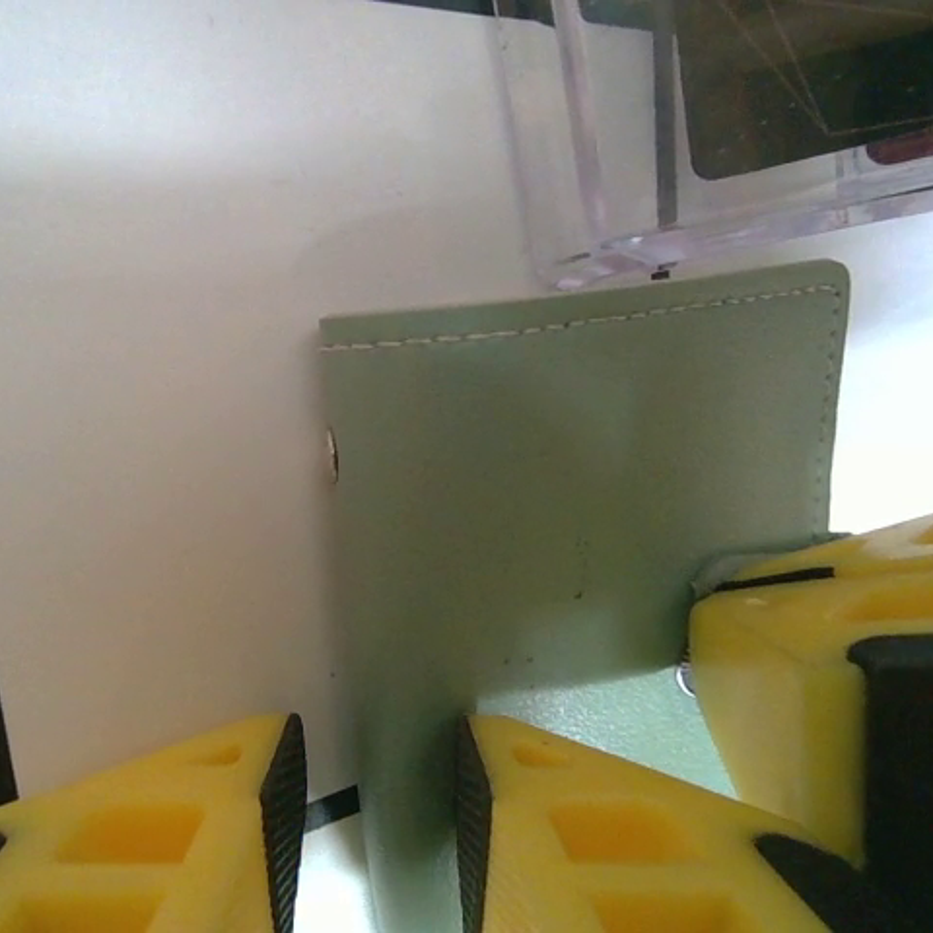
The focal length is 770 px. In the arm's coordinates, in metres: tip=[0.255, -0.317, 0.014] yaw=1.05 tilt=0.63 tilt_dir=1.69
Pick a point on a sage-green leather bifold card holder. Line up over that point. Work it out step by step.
Sage-green leather bifold card holder: pixel (549, 457)
Where the gripper would land: (377, 750)
Gap right in the picture ~ 0.016 m
Gap up in the picture ~ 0.036 m
Picture right, in the arm's axes = (cos(yaw), sin(yaw)) = (cos(1.05), sin(1.05)) = (0.498, 0.867)
Picture up, in the arm's axes = (-sin(yaw), cos(yaw)) = (-0.867, 0.498)
Move = gap right * picture right + gap up * picture up = 0.016 * (0.498, 0.867) + 0.036 * (-0.867, 0.498) = (-0.023, 0.032) m
Target = tip + move = (0.255, -0.317) + (-0.023, 0.032) = (0.232, -0.285) m
Length of the move = sqrt((-0.023)**2 + 0.032**2) = 0.039 m
Lined up before the move (within 0.02 m)? 0.039 >= 0.02, so no
